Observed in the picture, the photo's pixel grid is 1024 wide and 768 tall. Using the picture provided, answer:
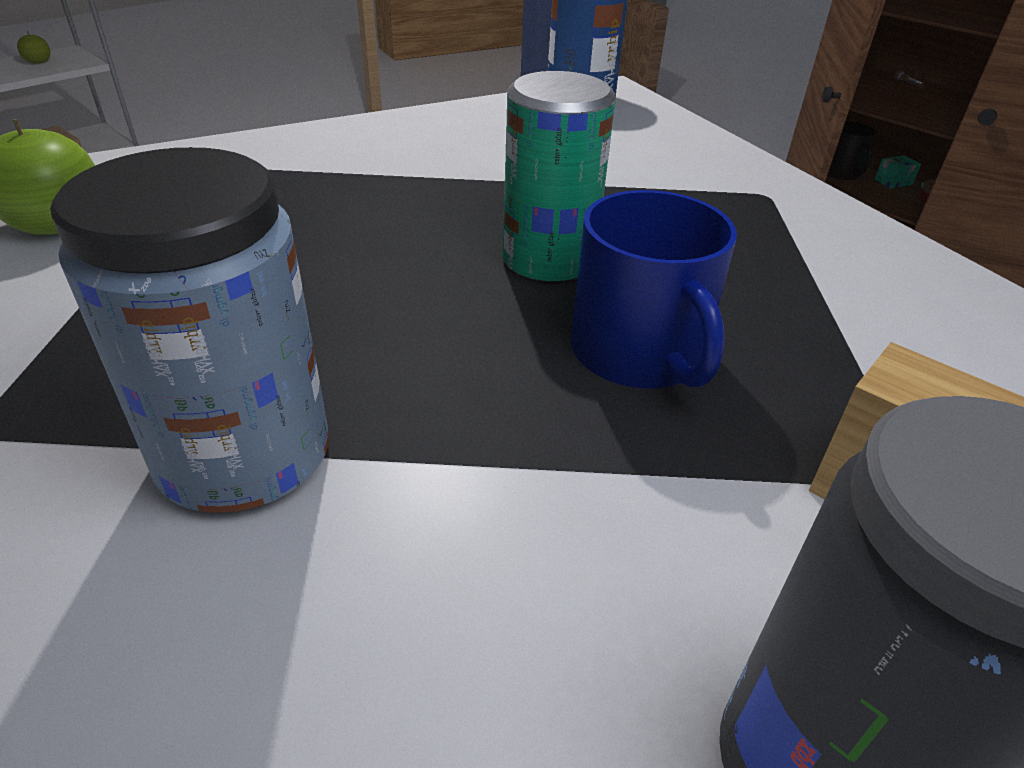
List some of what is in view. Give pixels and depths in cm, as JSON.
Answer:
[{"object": "can", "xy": [553, 170], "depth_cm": 43.6}]

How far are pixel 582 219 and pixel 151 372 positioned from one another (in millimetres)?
281

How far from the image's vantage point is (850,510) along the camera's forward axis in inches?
6.86

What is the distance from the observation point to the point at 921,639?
0.505ft

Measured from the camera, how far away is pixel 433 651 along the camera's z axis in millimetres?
286

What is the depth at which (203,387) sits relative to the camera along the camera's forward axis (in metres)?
0.280

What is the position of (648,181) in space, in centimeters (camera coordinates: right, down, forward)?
(11.8, -17.5, 62.4)

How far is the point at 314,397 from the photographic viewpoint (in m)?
0.332

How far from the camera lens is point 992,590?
14.1cm

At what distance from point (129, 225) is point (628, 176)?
18.37 inches

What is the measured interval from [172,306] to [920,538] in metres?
0.238

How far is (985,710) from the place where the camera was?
0.155 meters

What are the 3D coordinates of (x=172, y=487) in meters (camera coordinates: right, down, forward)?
(-0.151, 0.046, 0.321)

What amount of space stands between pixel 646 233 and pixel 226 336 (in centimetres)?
26.1

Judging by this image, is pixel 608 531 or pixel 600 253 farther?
pixel 600 253

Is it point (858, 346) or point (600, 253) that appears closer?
point (600, 253)

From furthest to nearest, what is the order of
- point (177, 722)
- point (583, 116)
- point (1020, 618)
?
1. point (583, 116)
2. point (177, 722)
3. point (1020, 618)

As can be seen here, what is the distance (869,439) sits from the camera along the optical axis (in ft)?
0.565
